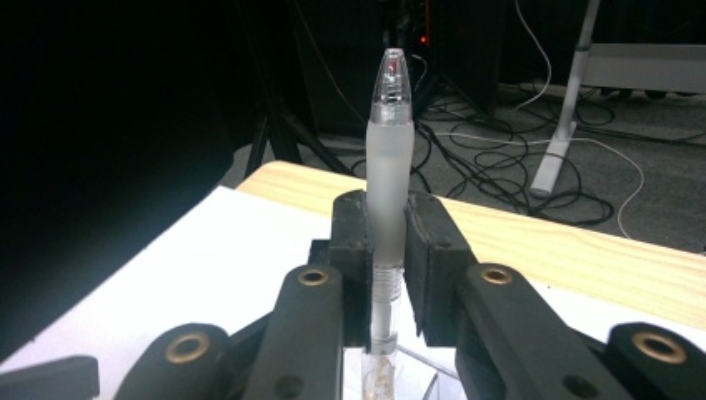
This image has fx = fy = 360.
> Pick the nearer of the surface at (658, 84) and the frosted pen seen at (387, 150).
The frosted pen seen at (387, 150).
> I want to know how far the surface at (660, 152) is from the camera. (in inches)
52.1in.
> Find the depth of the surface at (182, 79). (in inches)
43.3in.
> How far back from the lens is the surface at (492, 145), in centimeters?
150.6cm.
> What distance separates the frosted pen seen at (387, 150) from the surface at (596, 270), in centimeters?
31.4cm.
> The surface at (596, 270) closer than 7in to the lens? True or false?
False.
